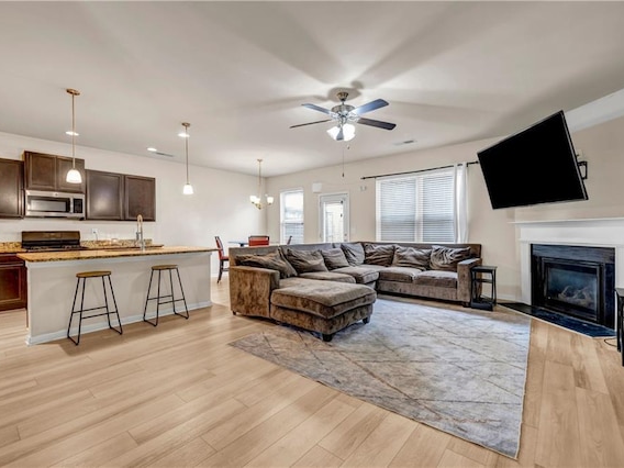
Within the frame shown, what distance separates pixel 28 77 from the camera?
9.64 ft

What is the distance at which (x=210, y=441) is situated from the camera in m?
1.74

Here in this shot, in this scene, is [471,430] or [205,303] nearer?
[471,430]

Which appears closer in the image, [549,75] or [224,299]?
[549,75]

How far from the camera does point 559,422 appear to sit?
194cm

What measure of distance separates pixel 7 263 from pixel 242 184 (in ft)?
16.2

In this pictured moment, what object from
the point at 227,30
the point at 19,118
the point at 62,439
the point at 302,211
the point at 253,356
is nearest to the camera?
the point at 62,439

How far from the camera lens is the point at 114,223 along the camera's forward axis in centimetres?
577

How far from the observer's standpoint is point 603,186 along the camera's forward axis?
376 centimetres

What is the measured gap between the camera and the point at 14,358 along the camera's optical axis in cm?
279

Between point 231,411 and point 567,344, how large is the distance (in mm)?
3368

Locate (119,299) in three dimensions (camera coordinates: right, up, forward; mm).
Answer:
(-2434, -823, 3832)

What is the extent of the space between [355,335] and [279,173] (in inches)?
219

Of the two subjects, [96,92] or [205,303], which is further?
[205,303]

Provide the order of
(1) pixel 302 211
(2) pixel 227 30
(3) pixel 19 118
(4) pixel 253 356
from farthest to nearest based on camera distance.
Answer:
(1) pixel 302 211
(3) pixel 19 118
(4) pixel 253 356
(2) pixel 227 30

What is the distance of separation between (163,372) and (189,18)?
274 cm

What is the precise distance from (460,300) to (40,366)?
508 centimetres

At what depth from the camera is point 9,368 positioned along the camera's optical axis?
258 cm

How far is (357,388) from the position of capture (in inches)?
91.7

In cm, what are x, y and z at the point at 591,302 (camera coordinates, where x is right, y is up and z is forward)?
(341, -84, 387)

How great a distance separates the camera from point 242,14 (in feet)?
7.06

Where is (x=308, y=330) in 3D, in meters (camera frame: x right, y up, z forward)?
(-0.05, -1.08, 3.48)

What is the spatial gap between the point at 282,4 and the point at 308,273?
361 cm
